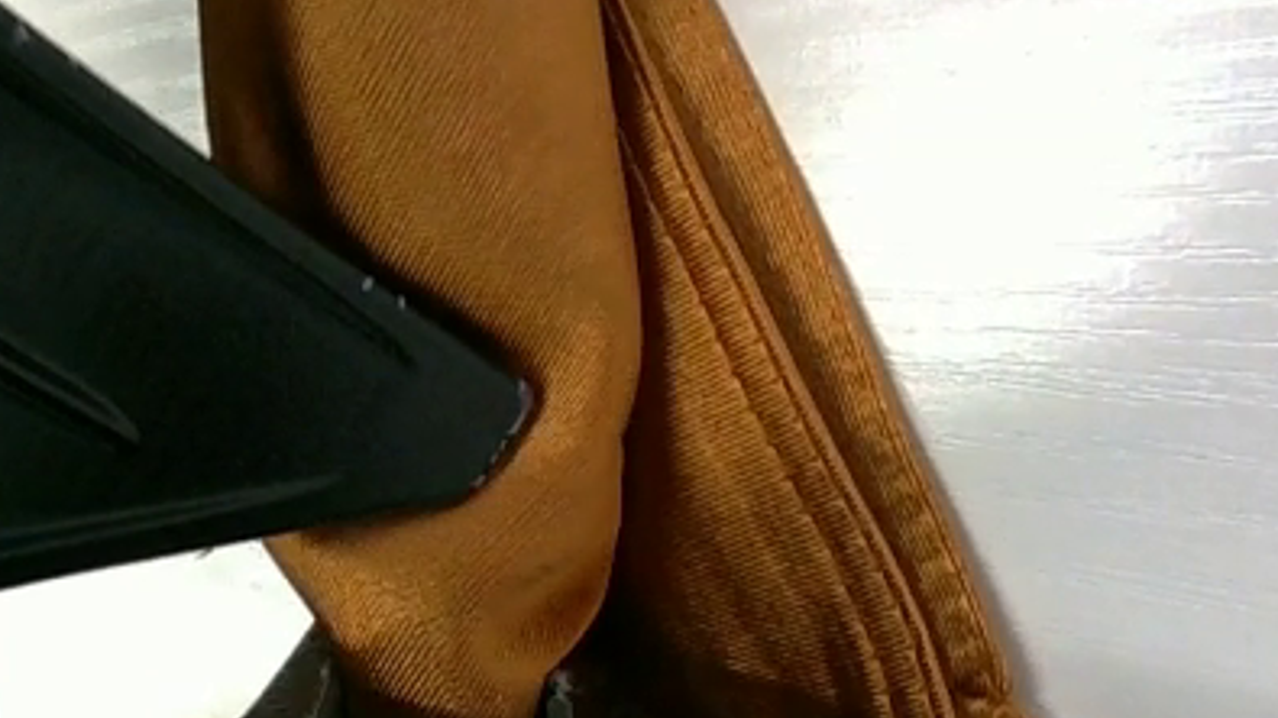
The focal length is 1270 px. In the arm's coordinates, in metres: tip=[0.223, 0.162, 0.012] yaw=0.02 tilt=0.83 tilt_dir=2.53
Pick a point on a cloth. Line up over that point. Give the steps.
Cloth: at (473, 63)
Spot straight below the gripper: (496, 625)
Gap right in the picture ≈ 0.013 m
Gap up in the picture ≈ 0.068 m
Picture right, in the arm's axes = (cos(yaw), sin(yaw)) = (cos(0.02), sin(0.02)) = (1.000, 0.020)
Picture up, in the arm's axes = (-sin(yaw), cos(yaw)) = (-0.020, 1.000)
Move = gap right × picture right + gap up × picture up = 0.013 × (1.000, 0.020) + 0.068 × (-0.020, 1.000) = (0.012, 0.068) m
New position = tip + move = (0.223, 0.162) + (0.012, 0.068) = (0.235, 0.230) m
Length of the move = √(0.012² + 0.068²) = 0.069 m
Lined up to begin with (within 0.02 m)? 0.069 ≥ 0.02, so no
